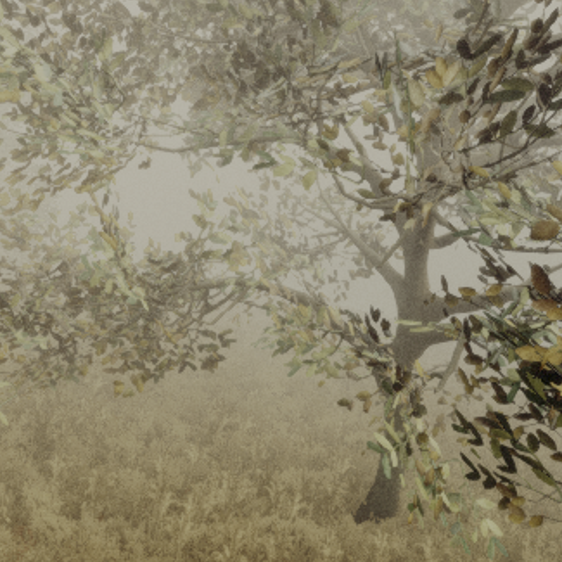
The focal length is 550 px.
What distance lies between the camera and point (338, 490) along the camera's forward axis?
27.1 feet

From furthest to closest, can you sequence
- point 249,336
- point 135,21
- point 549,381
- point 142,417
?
1. point 249,336
2. point 142,417
3. point 135,21
4. point 549,381

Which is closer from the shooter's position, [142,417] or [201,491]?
[201,491]

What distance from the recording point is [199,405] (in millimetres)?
11331

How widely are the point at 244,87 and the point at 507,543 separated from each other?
7201 millimetres

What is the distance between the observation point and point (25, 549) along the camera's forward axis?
6.20m

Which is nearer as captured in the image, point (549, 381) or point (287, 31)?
point (549, 381)

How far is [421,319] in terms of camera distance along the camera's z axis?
8239mm

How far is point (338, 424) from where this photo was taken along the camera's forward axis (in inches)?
473

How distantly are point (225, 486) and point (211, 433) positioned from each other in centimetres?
209

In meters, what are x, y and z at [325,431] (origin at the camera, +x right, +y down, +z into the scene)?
(0.86, 3.04, 11.73)

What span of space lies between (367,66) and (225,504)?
238 inches

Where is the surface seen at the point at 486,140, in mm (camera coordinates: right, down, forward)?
(1303, -914, 3615)

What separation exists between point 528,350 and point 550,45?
5.63 ft

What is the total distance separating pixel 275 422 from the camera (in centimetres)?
1135

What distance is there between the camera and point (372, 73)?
4.16m

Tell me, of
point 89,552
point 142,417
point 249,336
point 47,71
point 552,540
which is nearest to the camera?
point 47,71

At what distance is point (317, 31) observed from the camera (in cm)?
474

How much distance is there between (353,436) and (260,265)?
551 cm

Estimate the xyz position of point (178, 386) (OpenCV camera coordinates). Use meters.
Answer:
(-2.24, 2.22, 11.91)

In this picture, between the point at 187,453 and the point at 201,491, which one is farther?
the point at 187,453

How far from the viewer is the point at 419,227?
6839mm

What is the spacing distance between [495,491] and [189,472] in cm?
505
